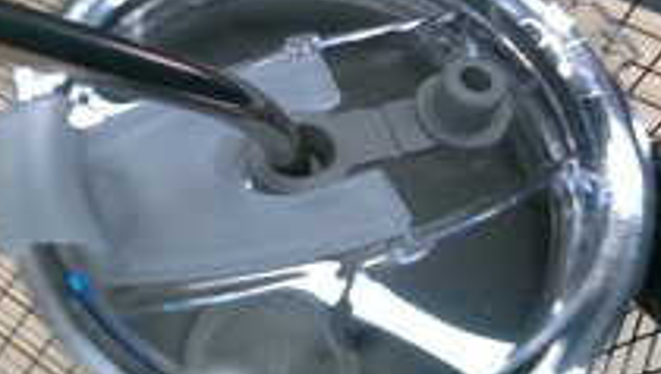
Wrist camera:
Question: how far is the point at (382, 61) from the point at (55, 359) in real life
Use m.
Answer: About 0.183 m apart.

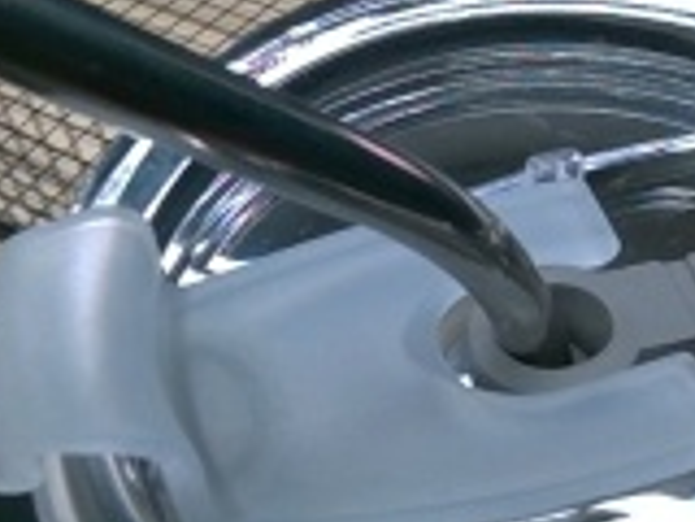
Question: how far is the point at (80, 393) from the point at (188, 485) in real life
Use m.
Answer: About 0.010 m apart.

